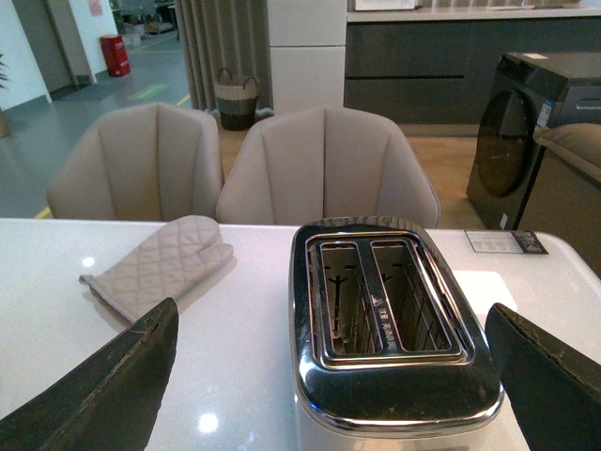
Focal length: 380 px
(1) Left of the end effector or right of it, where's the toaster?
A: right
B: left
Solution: A: right
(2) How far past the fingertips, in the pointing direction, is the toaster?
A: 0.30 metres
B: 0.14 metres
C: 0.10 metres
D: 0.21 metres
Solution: B: 0.14 metres
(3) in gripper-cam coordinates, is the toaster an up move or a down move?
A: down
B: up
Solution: A: down
